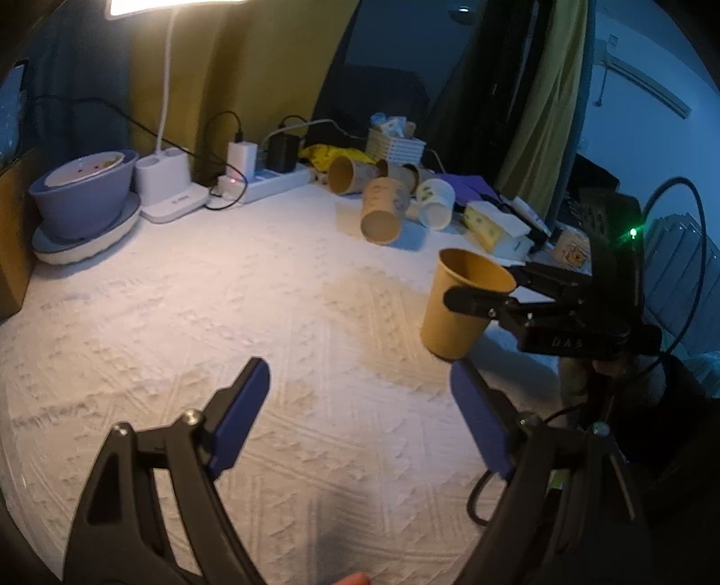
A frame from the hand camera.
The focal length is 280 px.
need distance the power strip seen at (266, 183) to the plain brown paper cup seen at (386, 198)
191 mm
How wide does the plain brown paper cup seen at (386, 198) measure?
54 mm
